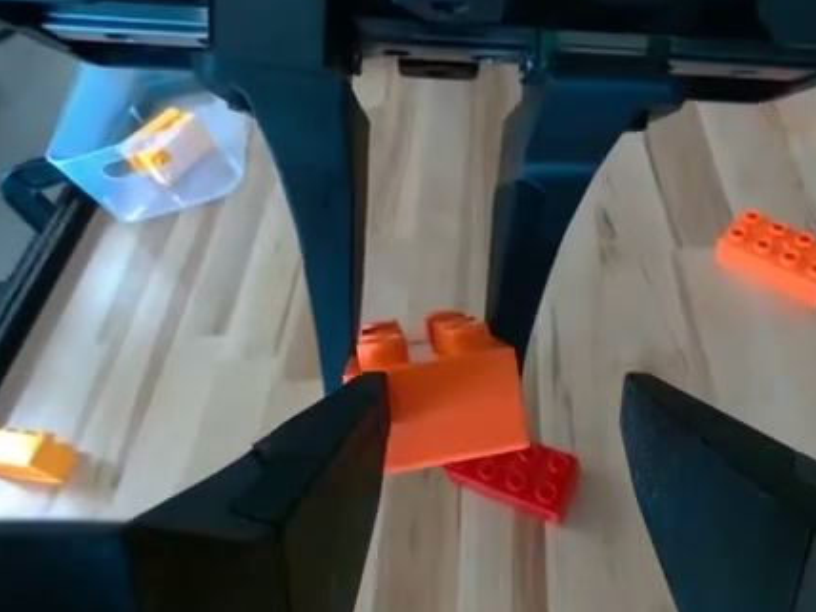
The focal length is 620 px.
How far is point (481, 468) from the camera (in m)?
0.318
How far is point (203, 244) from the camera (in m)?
0.511
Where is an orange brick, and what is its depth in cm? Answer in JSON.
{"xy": [456, 393], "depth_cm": 12.7}
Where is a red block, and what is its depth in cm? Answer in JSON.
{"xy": [523, 479], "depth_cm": 30.8}
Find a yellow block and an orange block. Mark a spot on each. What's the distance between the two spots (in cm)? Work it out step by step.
Yellow block: at (20, 454), depth ~ 38.0 cm
Orange block: at (769, 252), depth ~ 35.7 cm
Difference in the image plane ~ 47.0 cm
Depth difference = 38.0 - 35.7 = 2.3 cm
Total distance = sqrt(difference in the image plane**2 + depth difference**2) = sqrt(47.0**2 + 2.3**2) = 47.1 cm
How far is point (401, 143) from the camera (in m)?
0.533
